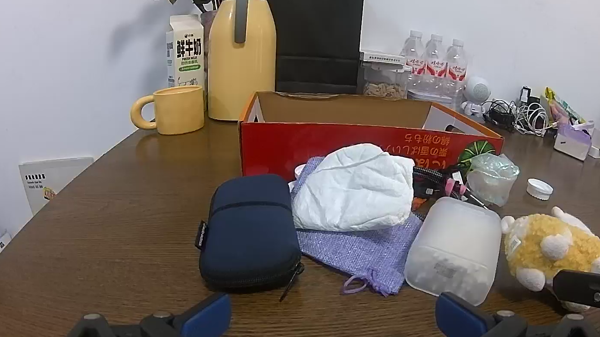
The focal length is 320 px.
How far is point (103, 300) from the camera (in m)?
0.179
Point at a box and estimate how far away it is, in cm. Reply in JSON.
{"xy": [284, 131], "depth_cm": 32.3}
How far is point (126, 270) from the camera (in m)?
0.210
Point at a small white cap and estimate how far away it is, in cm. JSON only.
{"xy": [538, 189], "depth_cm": 38.6}
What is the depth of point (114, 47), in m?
0.670
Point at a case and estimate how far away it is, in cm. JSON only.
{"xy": [248, 245], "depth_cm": 20.8}
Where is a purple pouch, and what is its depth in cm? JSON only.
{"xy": [373, 257], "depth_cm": 23.3}
